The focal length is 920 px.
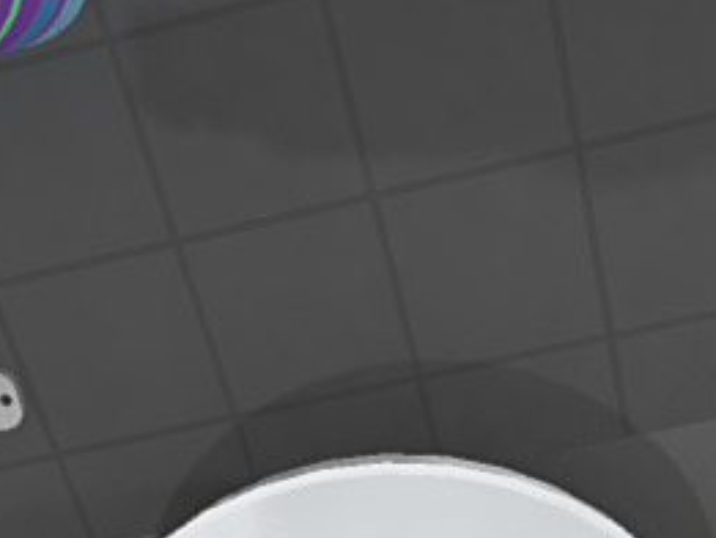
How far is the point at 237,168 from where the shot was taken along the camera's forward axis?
0.816ft

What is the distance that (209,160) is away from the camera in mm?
248

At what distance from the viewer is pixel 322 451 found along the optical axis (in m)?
0.277

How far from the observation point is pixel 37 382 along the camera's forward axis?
0.892ft

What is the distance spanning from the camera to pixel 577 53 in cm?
23.6

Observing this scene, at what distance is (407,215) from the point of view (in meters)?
0.252

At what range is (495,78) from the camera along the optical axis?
0.783ft

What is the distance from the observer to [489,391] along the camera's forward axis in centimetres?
26.8
